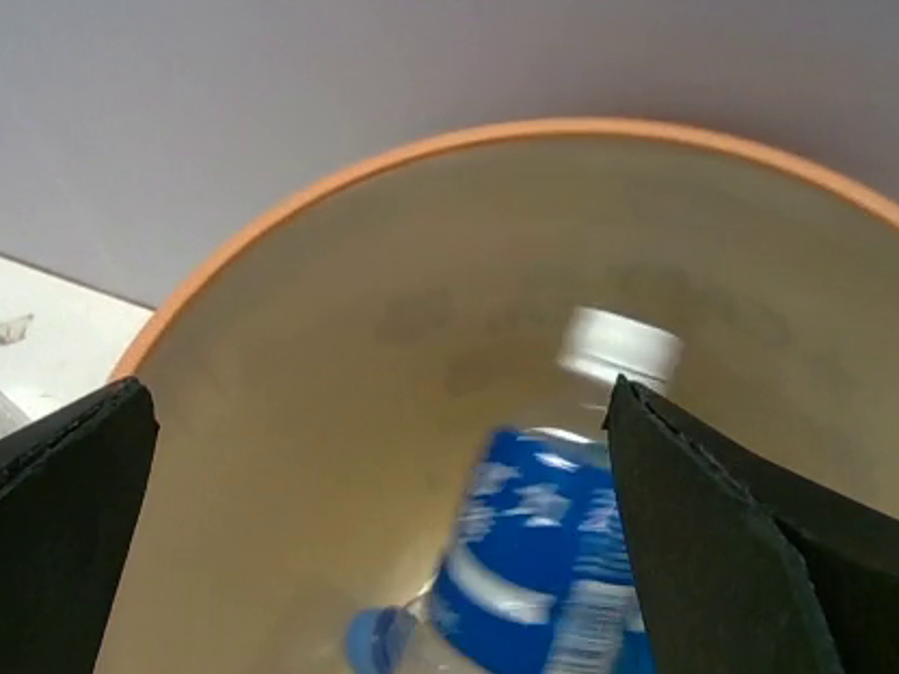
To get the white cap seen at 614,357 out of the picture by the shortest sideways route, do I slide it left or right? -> Right.
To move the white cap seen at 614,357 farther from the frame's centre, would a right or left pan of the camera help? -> Left.
